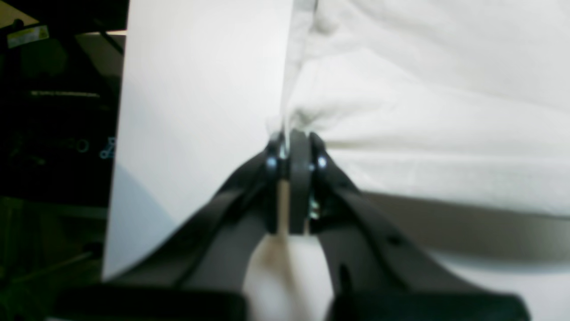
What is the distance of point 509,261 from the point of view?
0.181m

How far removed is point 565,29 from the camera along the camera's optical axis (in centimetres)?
18.7

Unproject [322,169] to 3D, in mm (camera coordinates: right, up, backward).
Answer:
(13, -3, -95)

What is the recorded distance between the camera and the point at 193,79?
0.718ft

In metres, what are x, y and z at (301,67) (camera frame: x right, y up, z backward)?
(0.009, 0.079, -0.199)

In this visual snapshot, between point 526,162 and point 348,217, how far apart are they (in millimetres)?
186

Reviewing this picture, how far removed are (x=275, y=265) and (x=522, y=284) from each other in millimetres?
189

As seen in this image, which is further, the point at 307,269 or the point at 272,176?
the point at 307,269

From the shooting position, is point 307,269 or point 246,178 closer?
point 246,178

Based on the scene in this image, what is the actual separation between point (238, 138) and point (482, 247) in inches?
8.37

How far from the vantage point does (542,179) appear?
17.6cm

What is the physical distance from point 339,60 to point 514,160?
0.494ft

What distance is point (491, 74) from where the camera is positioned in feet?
0.612

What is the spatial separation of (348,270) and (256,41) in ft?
0.668

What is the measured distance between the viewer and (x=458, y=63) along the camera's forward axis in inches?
7.40

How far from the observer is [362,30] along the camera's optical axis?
0.639 feet

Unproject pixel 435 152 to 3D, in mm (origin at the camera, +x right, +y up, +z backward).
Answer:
(110, 8, -182)

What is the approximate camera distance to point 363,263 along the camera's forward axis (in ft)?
0.215

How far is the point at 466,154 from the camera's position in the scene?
180 mm

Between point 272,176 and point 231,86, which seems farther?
point 231,86

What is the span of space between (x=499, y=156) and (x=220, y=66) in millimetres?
235
